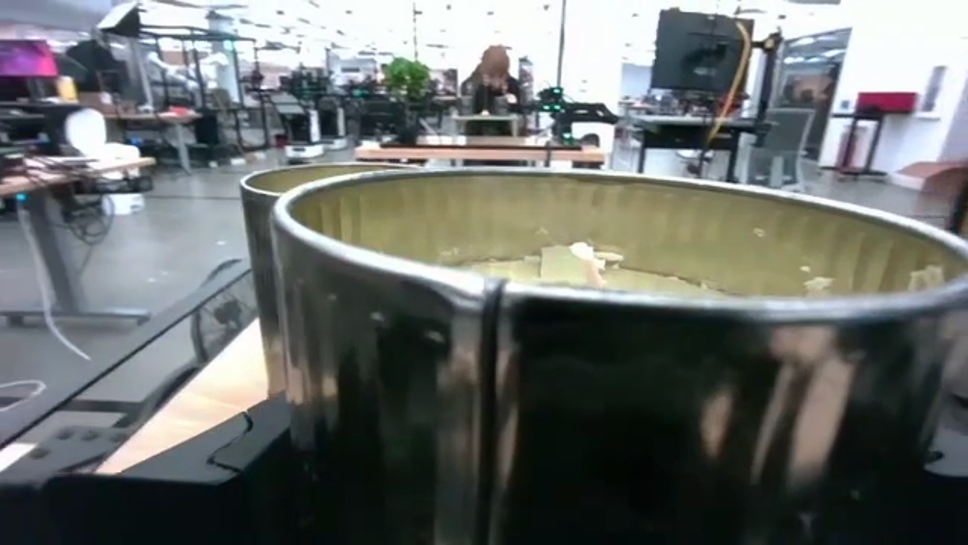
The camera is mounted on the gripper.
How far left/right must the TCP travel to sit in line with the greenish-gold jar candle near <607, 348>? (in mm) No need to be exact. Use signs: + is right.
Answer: 1
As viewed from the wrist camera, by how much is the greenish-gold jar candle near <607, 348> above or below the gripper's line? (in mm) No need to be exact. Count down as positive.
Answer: -34
